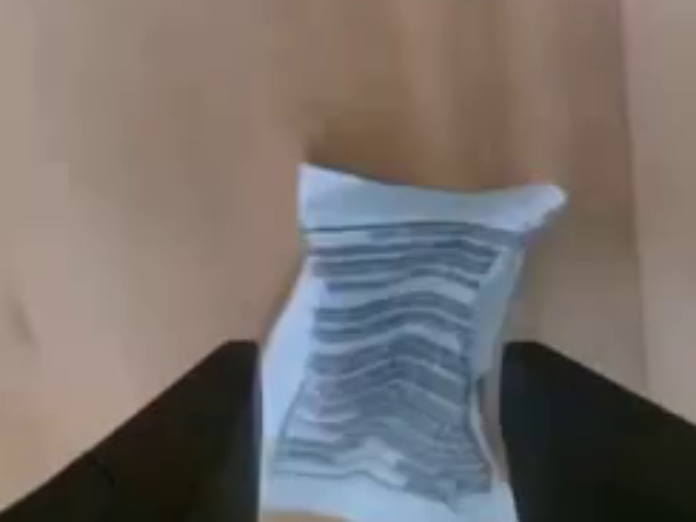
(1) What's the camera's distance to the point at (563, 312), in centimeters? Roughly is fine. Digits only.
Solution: 12
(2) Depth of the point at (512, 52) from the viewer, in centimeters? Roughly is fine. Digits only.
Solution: 11
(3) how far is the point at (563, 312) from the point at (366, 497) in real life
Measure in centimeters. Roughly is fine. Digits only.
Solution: 4
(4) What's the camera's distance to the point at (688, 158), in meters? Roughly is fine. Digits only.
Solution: 0.11
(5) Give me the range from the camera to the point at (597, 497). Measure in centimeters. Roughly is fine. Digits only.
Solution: 8
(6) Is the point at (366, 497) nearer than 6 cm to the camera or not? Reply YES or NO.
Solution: NO
